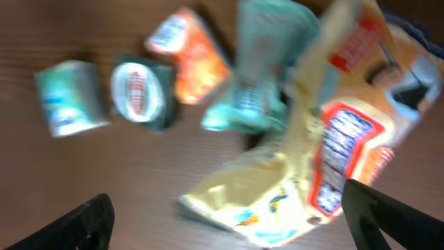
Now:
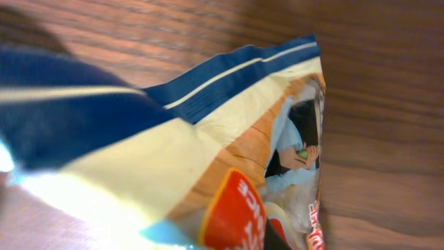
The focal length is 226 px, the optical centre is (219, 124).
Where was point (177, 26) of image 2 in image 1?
out of view
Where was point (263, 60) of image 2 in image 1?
out of view
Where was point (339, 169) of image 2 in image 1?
out of view
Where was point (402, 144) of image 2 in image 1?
out of view
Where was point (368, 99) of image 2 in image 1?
out of view
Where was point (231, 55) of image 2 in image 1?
out of view
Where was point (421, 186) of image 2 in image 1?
out of view
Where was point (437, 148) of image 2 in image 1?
out of view
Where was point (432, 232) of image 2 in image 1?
out of view
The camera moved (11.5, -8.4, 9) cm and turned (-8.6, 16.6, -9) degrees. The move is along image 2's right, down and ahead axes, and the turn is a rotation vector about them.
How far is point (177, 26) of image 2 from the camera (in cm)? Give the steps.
In image 1: out of view, so can't triangulate
Estimated depth ≈ 11.1 cm
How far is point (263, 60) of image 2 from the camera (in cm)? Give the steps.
In image 1: out of view, so can't triangulate
Estimated depth ≈ 11.1 cm
